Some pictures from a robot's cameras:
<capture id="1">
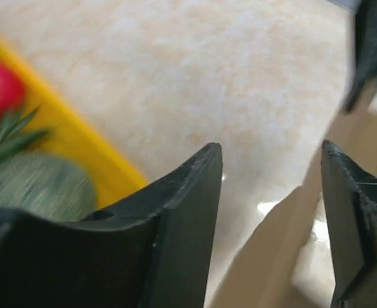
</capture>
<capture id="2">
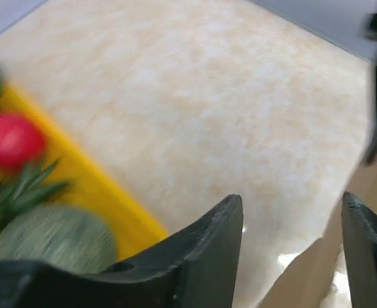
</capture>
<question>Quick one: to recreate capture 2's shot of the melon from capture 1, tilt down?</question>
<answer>no</answer>
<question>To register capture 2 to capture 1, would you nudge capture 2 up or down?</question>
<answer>up</answer>
